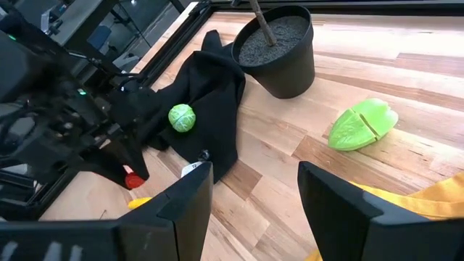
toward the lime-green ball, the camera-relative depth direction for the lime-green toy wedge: farther
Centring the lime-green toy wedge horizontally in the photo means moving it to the left.
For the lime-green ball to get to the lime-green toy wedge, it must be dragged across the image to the right.
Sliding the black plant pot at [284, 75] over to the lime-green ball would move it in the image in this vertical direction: down.
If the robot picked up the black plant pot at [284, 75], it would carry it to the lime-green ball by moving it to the left in the frame.
